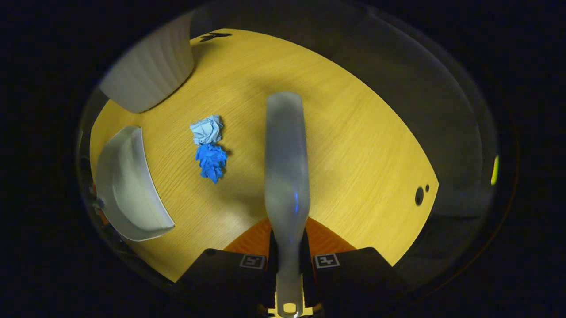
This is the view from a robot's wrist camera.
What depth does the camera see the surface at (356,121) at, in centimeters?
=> Somewhere near 21.0 centimeters.
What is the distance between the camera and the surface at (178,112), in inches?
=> 6.8 inches from the camera.
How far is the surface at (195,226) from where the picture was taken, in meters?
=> 0.145 meters.
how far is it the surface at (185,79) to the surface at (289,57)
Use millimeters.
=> Approximately 227 millimeters.
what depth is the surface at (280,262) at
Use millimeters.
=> The depth is 89 millimeters.
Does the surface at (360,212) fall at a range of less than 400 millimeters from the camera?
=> Yes
